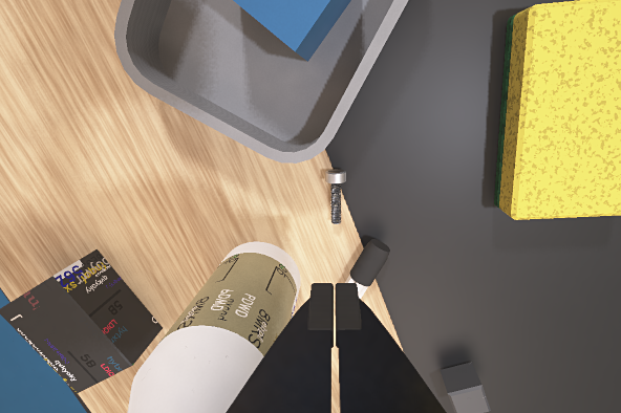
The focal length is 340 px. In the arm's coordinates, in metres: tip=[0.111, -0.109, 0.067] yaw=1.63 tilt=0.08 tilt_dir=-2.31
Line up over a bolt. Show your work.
Bolt: pixel (336, 193)
Where the gripper would land: (340, 216)
Offset right in the image ≈ -0.002 m
Offset up in the image ≈ 0.016 m
Image right, in the arm's axes = (cos(yaw), sin(yaw)) = (cos(1.63), sin(1.63)) = (-0.059, 0.998)
Image up, in the arm's axes = (-sin(yaw), cos(yaw)) = (-0.998, -0.059)
Move = offset right × image right + offset up × image up = -0.002 × (-0.059, 0.998) + 0.016 × (-0.998, -0.059) = (-0.016, -0.003) m
Goal = tip + move = (0.111, -0.109) + (-0.016, -0.003) = (0.095, -0.112) m
Length of the move = √((-0.016)² + (-0.003)²) = 0.016 m
Already lined up (within 0.02 m)? 0.016 < 0.02, so yes
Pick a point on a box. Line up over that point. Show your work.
Box: pixel (84, 322)
Where the gripper would land: (340, 216)
Offset right in the image ≈ -0.143 m
Offset up in the image ≈ -0.053 m
Image right, in the arm's axes = (cos(yaw), sin(yaw)) = (cos(1.63), sin(1.63)) = (-0.059, 0.998)
Image up, in the arm's axes = (-sin(yaw), cos(yaw)) = (-0.998, -0.059)
Move = offset right × image right + offset up × image up = -0.143 × (-0.059, 0.998) + (-0.053) × (-0.998, -0.059) = (0.061, -0.140) m
Goal = tip + move = (0.111, -0.109) + (0.061, -0.140) = (0.172, -0.249) m
Length of the move = √(0.061² + (-0.140)²) = 0.153 m
Already lined up (within 0.02 m)? 0.153 ≥ 0.02, so no
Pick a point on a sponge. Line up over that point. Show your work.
Sponge: pixel (580, 108)
Where the gripper would land: (340, 216)
Offset right in the image ≈ 0.110 m
Offset up in the image ≈ 0.061 m
Image right, in the arm's axes = (cos(yaw), sin(yaw)) = (cos(1.63), sin(1.63)) = (-0.059, 0.998)
Image up, in the arm's axes = (-sin(yaw), cos(yaw)) = (-0.998, -0.059)
Move = offset right × image right + offset up × image up = 0.110 × (-0.059, 0.998) + 0.061 × (-0.998, -0.059) = (-0.067, 0.106) m
Goal = tip + move = (0.111, -0.109) + (-0.067, 0.106) = (0.044, -0.003) m
Length of the move = √((-0.067)² + 0.106²) = 0.125 m
Already lined up (within 0.02 m)? 0.125 ≥ 0.02, so no
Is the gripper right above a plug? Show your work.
Plug: pixel (368, 265)
Where the gripper would land: (340, 216)
Offset right in the image ≈ 0.017 m
Offset up in the image ≈ -0.025 m
Image right, in the arm's axes = (cos(yaw), sin(yaw)) = (cos(1.63), sin(1.63)) = (-0.059, 0.998)
Image up, in the arm's axes = (-sin(yaw), cos(yaw)) = (-0.998, -0.059)
Move = offset right × image right + offset up × image up = 0.017 × (-0.059, 0.998) + (-0.025) × (-0.998, -0.059) = (0.024, 0.018) m
Goal = tip + move = (0.111, -0.109) + (0.024, 0.018) = (0.135, -0.091) m
Length of the move = √(0.024² + 0.018²) = 0.030 m
Lined up (within 0.02 m)? 0.030 ≥ 0.02, so no
